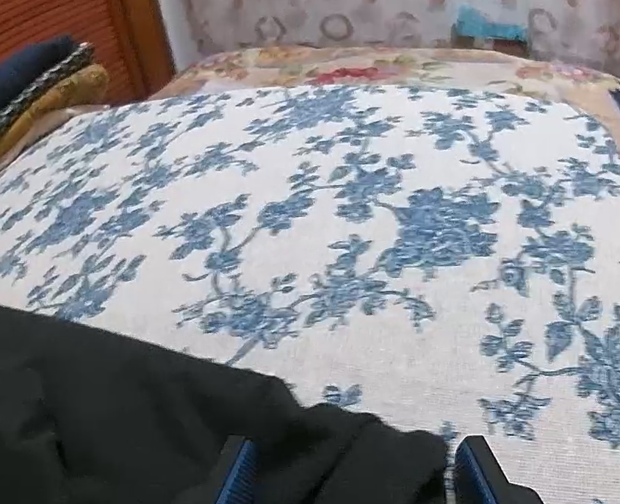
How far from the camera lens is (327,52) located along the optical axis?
1.402 metres

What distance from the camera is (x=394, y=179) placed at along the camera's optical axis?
0.756ft

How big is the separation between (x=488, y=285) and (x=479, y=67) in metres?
1.216

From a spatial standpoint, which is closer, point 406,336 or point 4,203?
point 406,336

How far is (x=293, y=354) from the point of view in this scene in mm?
152

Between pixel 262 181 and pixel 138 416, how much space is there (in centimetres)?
15.3

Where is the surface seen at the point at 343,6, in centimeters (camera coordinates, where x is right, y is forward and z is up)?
(12.5, 188.6, 114.9)

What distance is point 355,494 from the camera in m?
0.100

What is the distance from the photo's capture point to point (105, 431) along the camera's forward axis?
0.124 meters

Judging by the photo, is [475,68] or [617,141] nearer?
[617,141]

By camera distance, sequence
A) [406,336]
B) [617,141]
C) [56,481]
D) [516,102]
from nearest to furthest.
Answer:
[56,481] → [406,336] → [516,102] → [617,141]

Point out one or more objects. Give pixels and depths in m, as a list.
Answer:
- bed [366,225]: 0.203 m

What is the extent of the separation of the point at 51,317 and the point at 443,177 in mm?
201

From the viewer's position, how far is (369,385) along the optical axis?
13.7cm

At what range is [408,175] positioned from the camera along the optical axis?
9.10 inches

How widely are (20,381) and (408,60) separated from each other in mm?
1341

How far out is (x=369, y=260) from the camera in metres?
0.184

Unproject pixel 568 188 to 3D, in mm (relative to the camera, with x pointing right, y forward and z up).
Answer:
(132, 208, 38)
